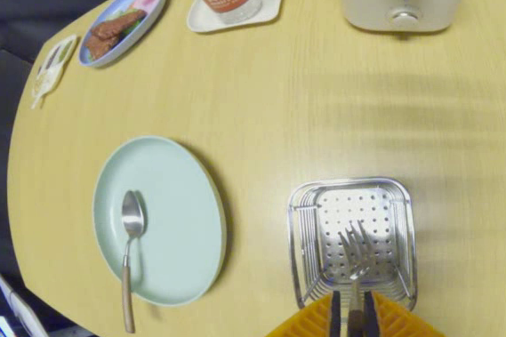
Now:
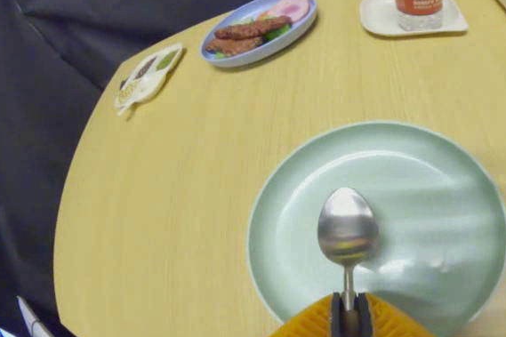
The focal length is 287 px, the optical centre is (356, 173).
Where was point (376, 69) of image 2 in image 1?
[178, 72]
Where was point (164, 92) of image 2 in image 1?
[61, 84]
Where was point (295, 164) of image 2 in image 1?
[109, 169]
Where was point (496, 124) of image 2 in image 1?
[246, 134]
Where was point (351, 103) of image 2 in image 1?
[153, 109]
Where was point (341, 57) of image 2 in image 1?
[161, 57]
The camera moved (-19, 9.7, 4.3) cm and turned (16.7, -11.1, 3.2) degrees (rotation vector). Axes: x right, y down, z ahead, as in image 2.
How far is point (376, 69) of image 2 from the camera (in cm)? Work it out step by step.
Same point in image 1: (178, 72)
Lens distortion: too large to triangulate
Depth ≈ 31.1 cm
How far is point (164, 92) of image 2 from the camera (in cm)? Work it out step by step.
Same point in image 1: (61, 84)
Lens distortion: too large to triangulate
Depth ≈ 39.6 cm
